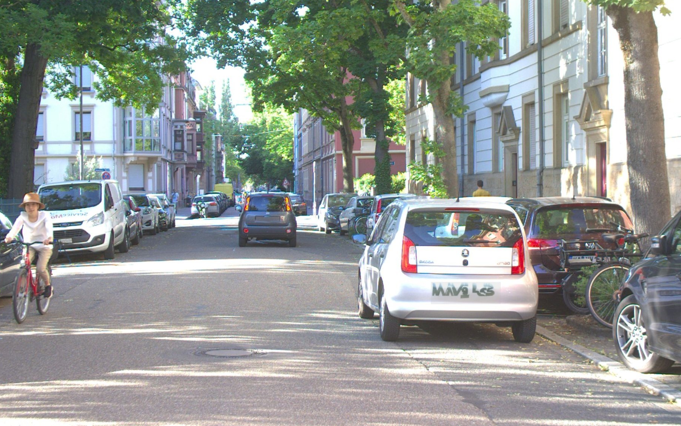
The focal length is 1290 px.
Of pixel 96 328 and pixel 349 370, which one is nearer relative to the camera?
pixel 349 370

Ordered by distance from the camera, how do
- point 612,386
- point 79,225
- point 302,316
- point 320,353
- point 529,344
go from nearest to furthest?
point 612,386 < point 320,353 < point 529,344 < point 302,316 < point 79,225

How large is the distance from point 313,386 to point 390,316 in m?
3.29

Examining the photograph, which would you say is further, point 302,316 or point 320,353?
point 302,316

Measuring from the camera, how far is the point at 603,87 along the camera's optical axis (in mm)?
26600

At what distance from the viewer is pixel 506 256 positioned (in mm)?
13159

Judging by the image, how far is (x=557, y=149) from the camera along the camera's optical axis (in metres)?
31.4

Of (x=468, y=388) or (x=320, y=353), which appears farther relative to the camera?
(x=320, y=353)

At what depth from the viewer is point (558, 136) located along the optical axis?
3134cm

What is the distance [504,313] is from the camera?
42.8 ft

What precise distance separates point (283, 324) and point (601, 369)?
4418 millimetres

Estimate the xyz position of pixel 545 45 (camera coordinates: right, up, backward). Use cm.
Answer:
(537, 436, -3392)

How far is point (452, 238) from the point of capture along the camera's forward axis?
43.1 ft

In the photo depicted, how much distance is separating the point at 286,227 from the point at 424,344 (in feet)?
72.4

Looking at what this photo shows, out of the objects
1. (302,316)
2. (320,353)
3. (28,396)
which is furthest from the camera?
(302,316)

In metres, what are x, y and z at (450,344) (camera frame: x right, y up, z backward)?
(1.14, -1.35, -13.40)

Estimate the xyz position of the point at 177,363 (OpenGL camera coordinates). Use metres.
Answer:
(-1.45, -1.34, -11.58)

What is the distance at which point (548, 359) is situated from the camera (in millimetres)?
12332

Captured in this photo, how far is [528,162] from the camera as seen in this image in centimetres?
3616

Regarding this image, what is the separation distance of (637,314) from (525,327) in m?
2.46

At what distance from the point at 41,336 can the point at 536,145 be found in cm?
2174

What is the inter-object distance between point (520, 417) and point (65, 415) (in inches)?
125

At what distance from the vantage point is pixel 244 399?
9641mm
